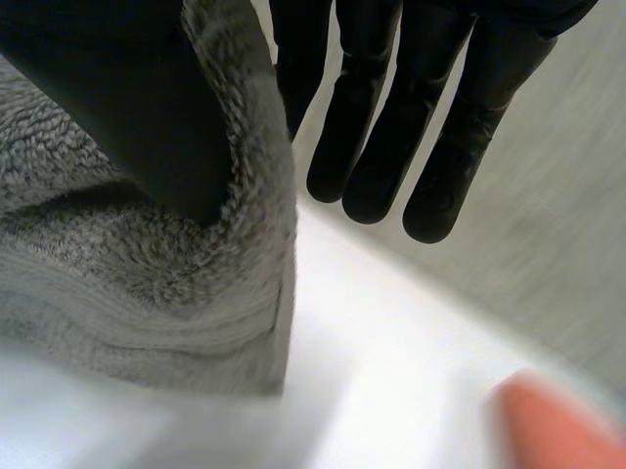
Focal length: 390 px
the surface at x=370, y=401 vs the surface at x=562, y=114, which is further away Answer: The surface at x=562, y=114
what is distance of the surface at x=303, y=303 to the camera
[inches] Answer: About 15.8 in
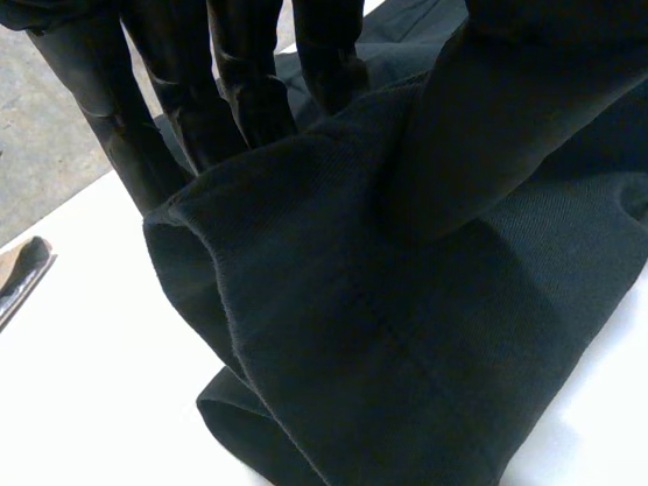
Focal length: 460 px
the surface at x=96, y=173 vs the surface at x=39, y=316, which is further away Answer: The surface at x=96, y=173
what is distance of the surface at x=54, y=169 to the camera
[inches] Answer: About 25.5 in
